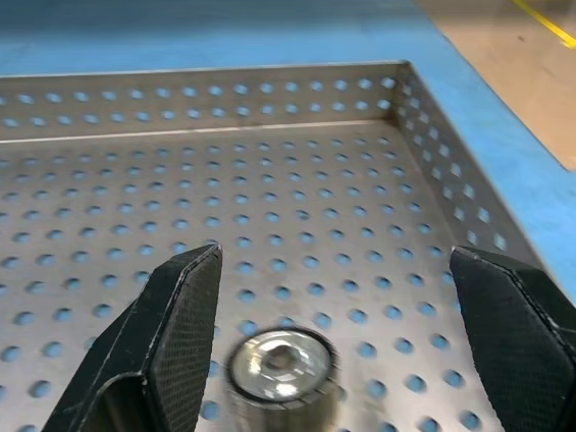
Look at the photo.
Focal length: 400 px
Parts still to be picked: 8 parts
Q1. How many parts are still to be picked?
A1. There are 8 parts still to be picked.

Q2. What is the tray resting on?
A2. A blue surface

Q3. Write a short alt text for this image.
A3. A gripper's two black fingers reach toward a metal cylinder in a perforated tray.

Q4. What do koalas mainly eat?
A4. Eucalyptus leaves

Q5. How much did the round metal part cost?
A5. Can't tell from the photo

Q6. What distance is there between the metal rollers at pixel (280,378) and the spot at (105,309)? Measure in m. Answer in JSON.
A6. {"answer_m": 0.087}

